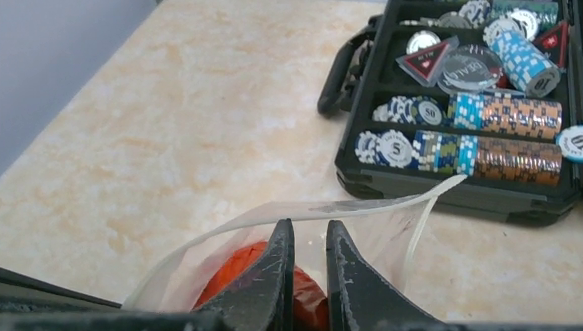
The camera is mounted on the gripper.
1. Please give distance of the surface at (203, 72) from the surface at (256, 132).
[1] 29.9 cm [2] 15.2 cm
2
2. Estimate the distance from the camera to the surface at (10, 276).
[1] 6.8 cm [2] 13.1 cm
2
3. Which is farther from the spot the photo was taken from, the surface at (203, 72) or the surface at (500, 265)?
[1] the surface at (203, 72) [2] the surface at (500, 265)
1
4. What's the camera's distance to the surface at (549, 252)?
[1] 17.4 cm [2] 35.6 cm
2
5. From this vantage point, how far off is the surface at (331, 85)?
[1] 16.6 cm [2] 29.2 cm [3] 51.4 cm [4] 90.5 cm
3
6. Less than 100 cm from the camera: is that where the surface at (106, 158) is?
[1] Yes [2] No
1
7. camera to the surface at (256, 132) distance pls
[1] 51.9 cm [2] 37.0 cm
1
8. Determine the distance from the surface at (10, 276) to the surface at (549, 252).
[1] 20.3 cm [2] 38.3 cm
2
